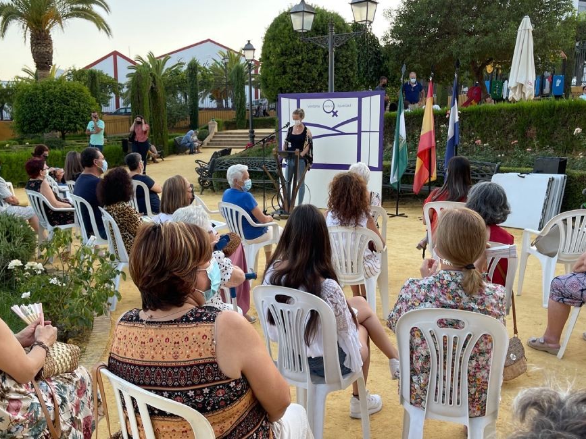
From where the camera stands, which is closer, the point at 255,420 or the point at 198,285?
the point at 255,420

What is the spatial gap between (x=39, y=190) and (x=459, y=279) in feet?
15.9

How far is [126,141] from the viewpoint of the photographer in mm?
15540

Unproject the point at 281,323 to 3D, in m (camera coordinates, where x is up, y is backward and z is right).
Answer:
(-0.48, -2.55, -0.05)

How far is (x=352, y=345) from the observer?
2568 millimetres

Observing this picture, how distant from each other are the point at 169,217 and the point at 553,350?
286 centimetres

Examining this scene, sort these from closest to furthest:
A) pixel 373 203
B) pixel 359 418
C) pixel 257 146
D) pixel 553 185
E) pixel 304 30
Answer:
pixel 359 418 → pixel 373 203 → pixel 553 185 → pixel 304 30 → pixel 257 146

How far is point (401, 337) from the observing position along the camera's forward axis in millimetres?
2302

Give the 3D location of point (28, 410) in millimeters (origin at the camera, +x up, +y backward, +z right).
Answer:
(-669, -1925, -929)

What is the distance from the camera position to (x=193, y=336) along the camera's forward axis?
1588 millimetres

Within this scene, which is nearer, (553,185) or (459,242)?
(459,242)

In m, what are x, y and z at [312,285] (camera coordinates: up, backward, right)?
(-0.30, -2.54, 0.09)

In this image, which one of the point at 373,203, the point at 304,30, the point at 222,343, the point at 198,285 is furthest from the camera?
the point at 304,30

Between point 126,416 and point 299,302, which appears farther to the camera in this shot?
point 299,302

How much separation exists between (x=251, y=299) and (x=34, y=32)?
22.7m

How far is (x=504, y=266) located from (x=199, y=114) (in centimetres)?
3095

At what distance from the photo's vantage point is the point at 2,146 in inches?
704

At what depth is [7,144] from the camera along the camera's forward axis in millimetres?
17458

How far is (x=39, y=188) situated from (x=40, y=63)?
20389 millimetres

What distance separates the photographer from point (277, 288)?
2.47 m

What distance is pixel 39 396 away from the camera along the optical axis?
6.41ft

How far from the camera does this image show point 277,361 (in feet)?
8.73

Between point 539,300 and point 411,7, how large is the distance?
16.4 meters
